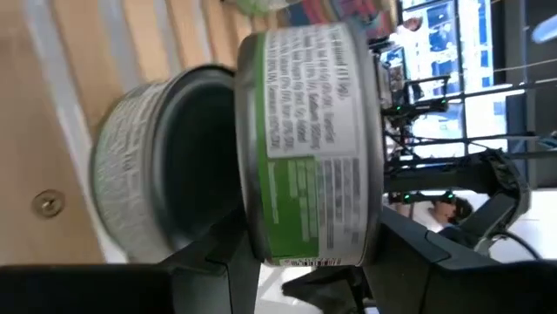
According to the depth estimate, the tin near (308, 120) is 6.7 centimeters from the camera.
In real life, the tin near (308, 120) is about 6.8 centimeters long.
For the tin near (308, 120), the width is 3.5 centimeters.
